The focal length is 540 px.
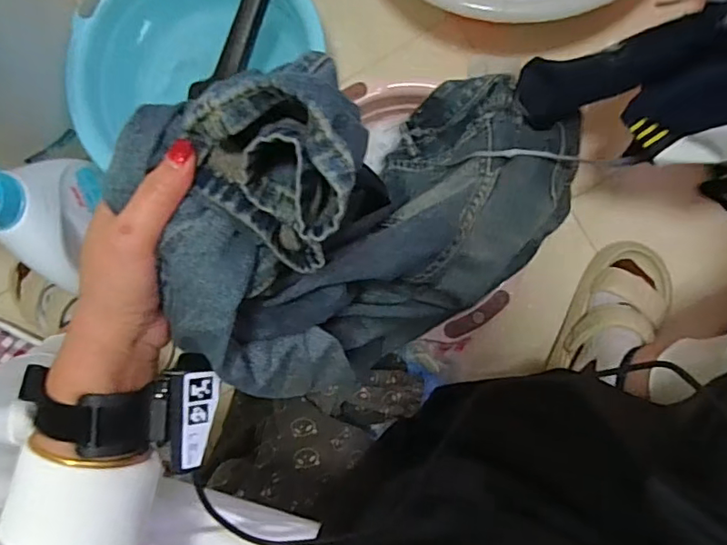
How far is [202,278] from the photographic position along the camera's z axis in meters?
0.289

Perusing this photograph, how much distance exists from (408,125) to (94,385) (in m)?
0.489

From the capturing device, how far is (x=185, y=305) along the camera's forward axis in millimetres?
296

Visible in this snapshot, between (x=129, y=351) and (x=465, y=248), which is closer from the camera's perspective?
(x=129, y=351)

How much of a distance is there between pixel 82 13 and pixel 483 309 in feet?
1.960

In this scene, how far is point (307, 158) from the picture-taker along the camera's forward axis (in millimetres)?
248

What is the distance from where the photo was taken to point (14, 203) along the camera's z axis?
531mm

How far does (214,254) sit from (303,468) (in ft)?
1.308

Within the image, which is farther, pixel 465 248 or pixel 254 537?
pixel 465 248

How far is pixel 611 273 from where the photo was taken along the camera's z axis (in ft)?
2.101

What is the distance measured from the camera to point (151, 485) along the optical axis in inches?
12.50

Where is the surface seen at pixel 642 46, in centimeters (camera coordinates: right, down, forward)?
(24.4, -19.7, 48.0)

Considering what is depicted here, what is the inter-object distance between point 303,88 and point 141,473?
0.234 meters

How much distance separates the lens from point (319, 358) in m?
0.395

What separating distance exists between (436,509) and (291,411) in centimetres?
25.6

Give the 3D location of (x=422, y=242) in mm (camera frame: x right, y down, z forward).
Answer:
(49, -25, 459)

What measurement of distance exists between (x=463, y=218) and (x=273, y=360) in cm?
22.7

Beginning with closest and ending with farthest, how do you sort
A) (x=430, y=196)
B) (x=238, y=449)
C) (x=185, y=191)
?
(x=185, y=191), (x=430, y=196), (x=238, y=449)

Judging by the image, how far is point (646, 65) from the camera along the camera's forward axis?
0.479 meters

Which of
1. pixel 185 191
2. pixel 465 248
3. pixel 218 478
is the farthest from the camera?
pixel 218 478

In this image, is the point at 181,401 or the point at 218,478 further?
the point at 218,478

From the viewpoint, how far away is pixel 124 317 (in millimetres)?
287

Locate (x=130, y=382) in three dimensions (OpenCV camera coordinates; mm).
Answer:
(-133, 63, 308)
